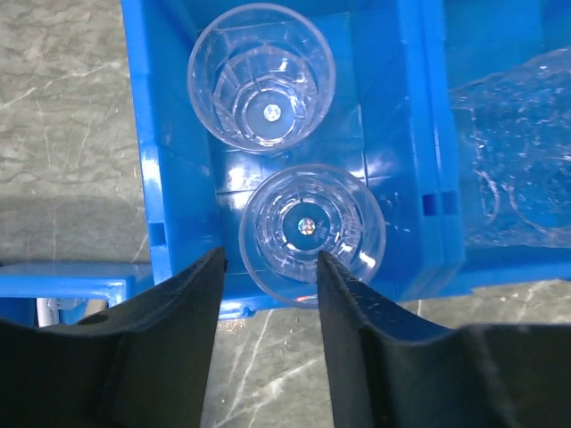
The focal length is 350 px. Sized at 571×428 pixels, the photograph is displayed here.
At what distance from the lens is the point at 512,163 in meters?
0.192

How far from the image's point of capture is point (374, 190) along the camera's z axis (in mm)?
265

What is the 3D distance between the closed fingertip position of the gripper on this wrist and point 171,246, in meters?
0.065

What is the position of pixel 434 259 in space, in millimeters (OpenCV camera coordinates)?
(77, 22, 179)

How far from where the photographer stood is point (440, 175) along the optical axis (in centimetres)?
17.8

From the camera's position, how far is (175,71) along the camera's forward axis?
0.216 meters

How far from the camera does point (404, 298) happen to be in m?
0.230

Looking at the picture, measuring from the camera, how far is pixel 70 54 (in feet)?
0.959

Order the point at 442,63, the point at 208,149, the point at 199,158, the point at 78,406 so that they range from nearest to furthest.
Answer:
the point at 78,406, the point at 442,63, the point at 199,158, the point at 208,149

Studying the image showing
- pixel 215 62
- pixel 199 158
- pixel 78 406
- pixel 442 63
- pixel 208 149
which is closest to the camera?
pixel 78 406

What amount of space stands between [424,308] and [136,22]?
288mm

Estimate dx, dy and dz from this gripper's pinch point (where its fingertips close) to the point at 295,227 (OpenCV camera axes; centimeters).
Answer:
(1.5, -0.8, 14.0)

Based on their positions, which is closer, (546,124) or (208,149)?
(546,124)

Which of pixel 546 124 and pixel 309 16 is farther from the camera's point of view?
pixel 309 16

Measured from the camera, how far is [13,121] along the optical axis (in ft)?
0.970

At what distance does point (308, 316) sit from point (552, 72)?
22.9cm

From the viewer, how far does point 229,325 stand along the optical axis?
11.70 inches

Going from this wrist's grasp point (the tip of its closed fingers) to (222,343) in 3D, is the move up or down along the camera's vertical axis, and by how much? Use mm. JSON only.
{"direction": "down", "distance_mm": 91}

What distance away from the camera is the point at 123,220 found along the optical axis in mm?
296

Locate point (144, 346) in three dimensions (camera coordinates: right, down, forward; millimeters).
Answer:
(-26, 25, 66)

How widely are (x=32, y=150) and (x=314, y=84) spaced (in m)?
0.246

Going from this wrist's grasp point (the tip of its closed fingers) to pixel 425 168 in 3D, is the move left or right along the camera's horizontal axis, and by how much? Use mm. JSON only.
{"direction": "right", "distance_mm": 78}

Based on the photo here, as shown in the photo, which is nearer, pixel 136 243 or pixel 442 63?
pixel 442 63

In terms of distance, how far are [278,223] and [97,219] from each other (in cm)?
15.6

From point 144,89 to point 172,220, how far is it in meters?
0.070

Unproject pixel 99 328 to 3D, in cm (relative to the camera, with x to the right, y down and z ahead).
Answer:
(-3.6, 2.2, 6.7)

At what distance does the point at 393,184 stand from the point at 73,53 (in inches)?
11.16
